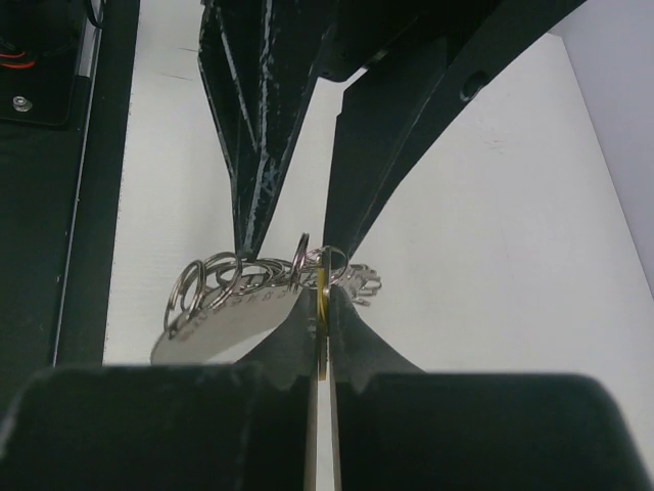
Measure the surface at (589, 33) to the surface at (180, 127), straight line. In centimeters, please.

72.6 centimeters

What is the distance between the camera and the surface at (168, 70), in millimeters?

423 millimeters

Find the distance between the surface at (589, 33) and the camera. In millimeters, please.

698 millimeters

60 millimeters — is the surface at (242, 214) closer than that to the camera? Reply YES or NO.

NO

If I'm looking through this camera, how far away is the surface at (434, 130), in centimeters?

12.8 centimeters

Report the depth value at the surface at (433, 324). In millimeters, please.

430 millimeters

